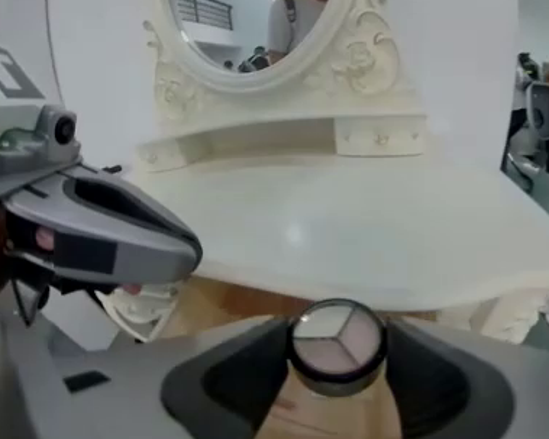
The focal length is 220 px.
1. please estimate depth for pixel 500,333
It's 16.4 centimeters away.
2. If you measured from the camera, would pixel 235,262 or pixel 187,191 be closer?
Pixel 235,262 is closest.
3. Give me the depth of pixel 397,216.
I'd estimate 21.0 centimeters.
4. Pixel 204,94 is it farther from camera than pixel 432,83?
yes
